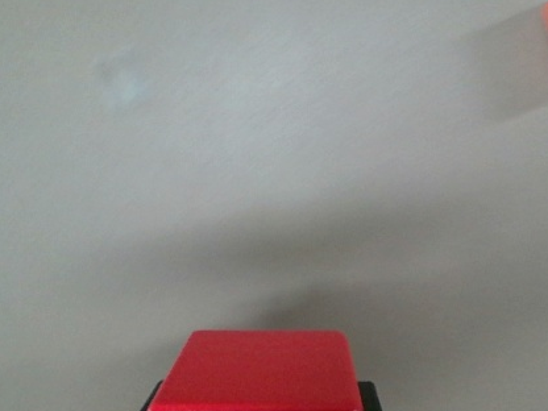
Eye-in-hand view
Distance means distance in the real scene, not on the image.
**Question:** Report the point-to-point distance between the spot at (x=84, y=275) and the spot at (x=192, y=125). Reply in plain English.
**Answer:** About 10.2cm.

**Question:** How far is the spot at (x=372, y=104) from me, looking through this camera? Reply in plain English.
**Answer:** Around 27.2cm.

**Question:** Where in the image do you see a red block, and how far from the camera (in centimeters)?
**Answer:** (x=253, y=401), 11.3cm

